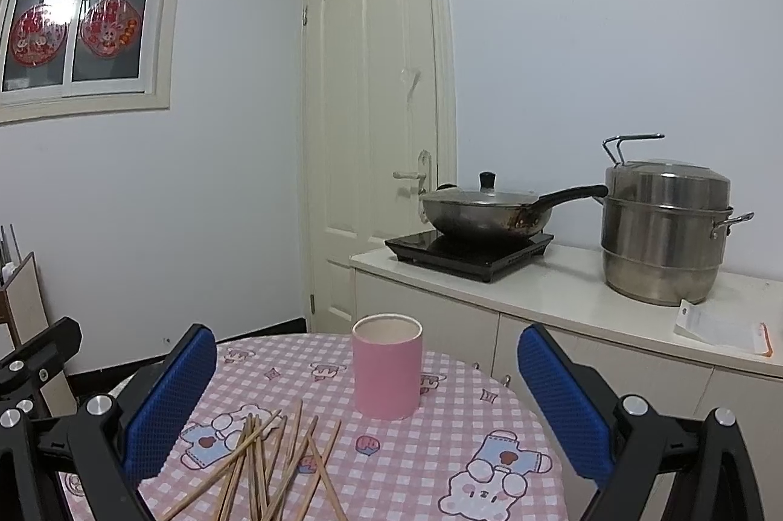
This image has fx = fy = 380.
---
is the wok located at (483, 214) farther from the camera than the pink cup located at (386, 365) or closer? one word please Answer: farther
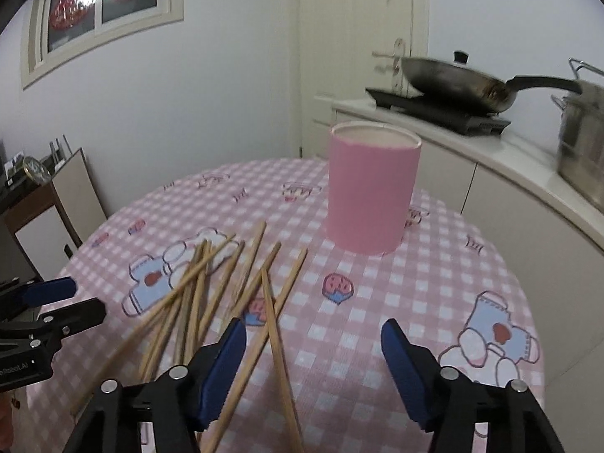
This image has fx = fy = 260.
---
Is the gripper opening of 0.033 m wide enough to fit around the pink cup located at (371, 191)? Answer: No
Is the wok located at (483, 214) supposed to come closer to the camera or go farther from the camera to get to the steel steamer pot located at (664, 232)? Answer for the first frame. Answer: closer
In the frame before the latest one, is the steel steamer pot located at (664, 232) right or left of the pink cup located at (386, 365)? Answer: right
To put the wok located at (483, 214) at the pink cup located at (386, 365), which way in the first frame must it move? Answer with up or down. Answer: down
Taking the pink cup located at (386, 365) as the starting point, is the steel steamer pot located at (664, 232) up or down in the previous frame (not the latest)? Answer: up
